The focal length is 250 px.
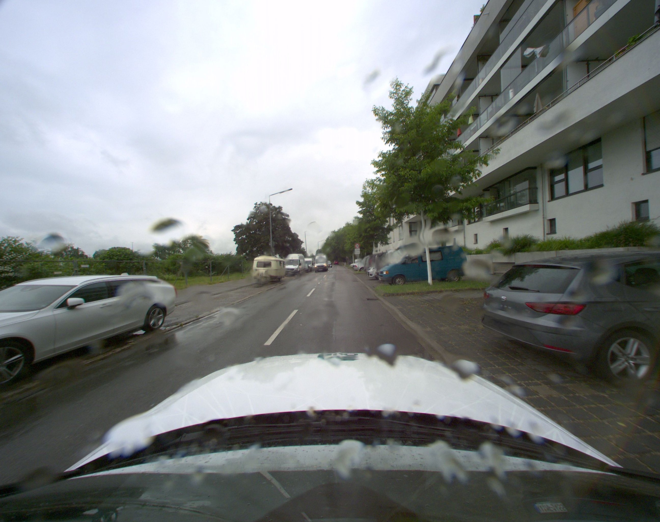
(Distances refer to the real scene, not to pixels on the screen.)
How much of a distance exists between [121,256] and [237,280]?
391 inches

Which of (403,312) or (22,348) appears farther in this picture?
(403,312)

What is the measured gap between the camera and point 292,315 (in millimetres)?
6930

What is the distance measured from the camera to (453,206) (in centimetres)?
1003

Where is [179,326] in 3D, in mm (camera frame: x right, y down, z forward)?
(-4290, 1834, 6841)

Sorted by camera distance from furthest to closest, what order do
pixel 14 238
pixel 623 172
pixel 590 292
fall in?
pixel 14 238
pixel 623 172
pixel 590 292

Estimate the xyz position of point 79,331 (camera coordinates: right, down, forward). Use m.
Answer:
(-4.69, 1.31, 4.55)

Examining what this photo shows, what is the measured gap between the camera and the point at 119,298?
5.44 metres

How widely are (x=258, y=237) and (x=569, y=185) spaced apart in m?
56.7

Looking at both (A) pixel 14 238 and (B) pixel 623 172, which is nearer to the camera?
(B) pixel 623 172

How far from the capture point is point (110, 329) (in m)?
5.12

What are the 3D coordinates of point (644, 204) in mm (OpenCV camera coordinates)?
(12696, -2245, 10130)

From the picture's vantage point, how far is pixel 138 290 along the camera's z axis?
595 cm

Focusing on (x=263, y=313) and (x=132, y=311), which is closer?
(x=132, y=311)

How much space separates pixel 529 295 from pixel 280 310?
6371mm

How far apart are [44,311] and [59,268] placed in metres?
16.8

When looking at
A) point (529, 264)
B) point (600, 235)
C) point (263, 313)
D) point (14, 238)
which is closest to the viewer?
point (529, 264)

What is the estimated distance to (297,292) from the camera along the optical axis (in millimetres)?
12280

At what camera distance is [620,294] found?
283 cm

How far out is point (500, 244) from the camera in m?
16.8

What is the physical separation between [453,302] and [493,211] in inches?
574

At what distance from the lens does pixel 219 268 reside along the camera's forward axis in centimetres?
3699

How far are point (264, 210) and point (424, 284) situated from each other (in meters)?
59.6
